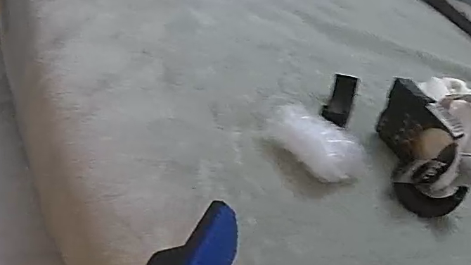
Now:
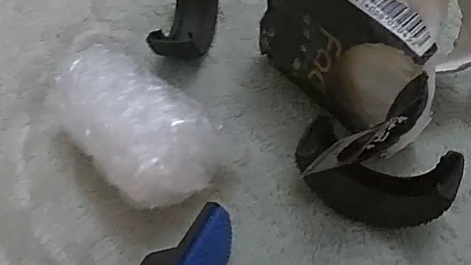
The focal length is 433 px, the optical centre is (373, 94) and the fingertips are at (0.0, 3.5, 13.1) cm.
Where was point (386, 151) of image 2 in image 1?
[432, 186]
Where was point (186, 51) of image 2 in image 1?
[338, 120]
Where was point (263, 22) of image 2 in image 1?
[382, 115]
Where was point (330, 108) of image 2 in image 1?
[406, 159]
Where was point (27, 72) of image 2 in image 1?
[238, 105]
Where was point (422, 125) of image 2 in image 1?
[452, 175]
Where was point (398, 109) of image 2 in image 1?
[440, 158]
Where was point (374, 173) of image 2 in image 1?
[423, 194]
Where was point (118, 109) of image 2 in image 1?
[317, 132]
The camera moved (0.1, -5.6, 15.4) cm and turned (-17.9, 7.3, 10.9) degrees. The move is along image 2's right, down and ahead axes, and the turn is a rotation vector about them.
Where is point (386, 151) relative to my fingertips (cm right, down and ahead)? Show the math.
Match in image 1: (432, 186)
Lens distortion: small
Without the rotation = (432, 186) rotated by (17.9, -7.3, -10.9) degrees = (379, 42)
Parallax in y = 42 - 151 = -109 px
Pixels from centre = 42 - 94 = -52 px
Depth = (focal length * move down - pixels from centre * move ahead) / parallax = (433 * (-5.6) - (-52) * 15.4) / (-109) = (-2424.8 - (-800.8)) / (-109) = -1624 / (-109) = 14.9 cm
Right of the camera = (x - centre x) * depth / focal length = (386 - 373) * 14.9 / 433 = 0.4 cm
Down from the camera = (y - centre y) * depth / focal length = (151 - 94) * 14.9 / 433 = 2.0 cm
Offset = (right, down, depth) - fingertips = (0.4, 2.0, 14.9) - (0.0, 3.5, 13.1) = (0.4, -1.5, 1.8) cm
Would closing now pinch that exact spot? no
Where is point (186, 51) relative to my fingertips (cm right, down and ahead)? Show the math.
Match in image 1: (338, 120)
Lens distortion: too large to triangulate
Estimated depth ~ 16.1 cm
Right of the camera ~ -7.5 cm
Down from the camera ~ -1.7 cm
Offset = (right, down, depth) - fingertips = (-7.5, -1.7, 16.1) - (0.0, 3.5, 13.1) = (-7.5, -5.2, 3.0) cm
Would closing now pinch that exact spot? no
